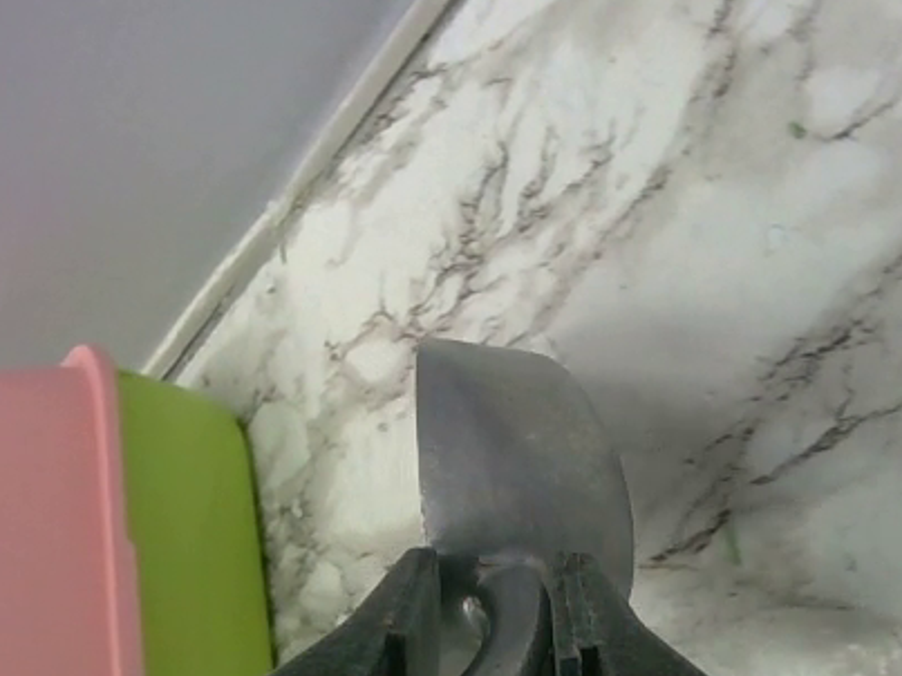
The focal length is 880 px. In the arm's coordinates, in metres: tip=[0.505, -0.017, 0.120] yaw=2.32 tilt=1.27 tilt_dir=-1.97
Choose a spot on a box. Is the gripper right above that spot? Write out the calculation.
Box: at (10, 545)
Spot straight below the gripper: (498, 566)
Offset right in the image ~ -0.316 m
Offset up in the image ~ 0.021 m
Image right, in the arm's axes = (cos(yaw), sin(yaw)) = (cos(2.32), sin(2.32)) = (-0.681, 0.732)
Image up, in the arm's axes = (-sin(yaw), cos(yaw)) = (-0.732, -0.681)
Move = offset right * image right + offset up * image up = -0.316 * (-0.681, 0.732) + 0.021 * (-0.732, -0.681) = (0.200, -0.246) m
New position = tip + move = (0.505, -0.017) + (0.200, -0.246) = (0.705, -0.263) m
Length of the move = sqrt(0.200**2 + (-0.246)**2) = 0.317 m
Lined up (within 0.02 m)? 0.317 >= 0.02, so no
